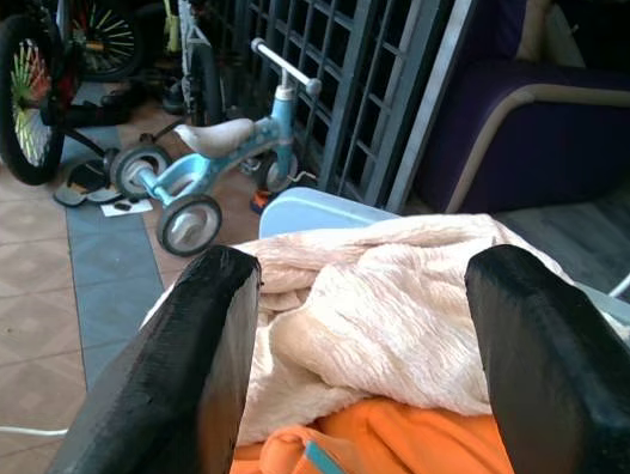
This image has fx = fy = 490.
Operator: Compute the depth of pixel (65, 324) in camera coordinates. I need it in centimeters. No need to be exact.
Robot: Estimated at 103 cm.
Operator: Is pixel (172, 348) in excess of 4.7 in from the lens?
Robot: no
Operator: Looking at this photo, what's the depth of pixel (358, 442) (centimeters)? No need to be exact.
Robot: Depth: 22 cm.
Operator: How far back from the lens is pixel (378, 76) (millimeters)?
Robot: Depth: 1253 mm.
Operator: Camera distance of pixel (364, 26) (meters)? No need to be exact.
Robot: I'd say 1.16 m.
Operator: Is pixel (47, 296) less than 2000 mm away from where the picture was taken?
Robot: yes
